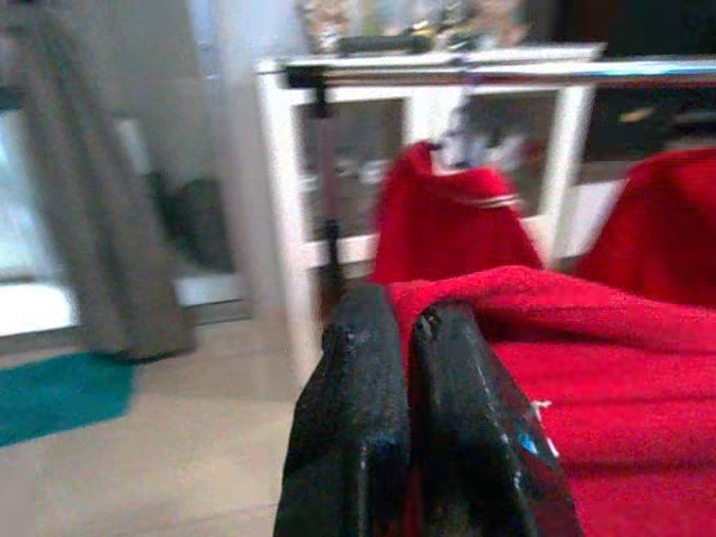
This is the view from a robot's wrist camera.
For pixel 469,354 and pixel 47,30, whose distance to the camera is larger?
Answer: pixel 47,30
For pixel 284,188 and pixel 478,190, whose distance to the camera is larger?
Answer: pixel 284,188
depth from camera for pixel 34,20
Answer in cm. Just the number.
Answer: 88.6
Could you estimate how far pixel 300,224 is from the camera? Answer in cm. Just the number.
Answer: 100.8
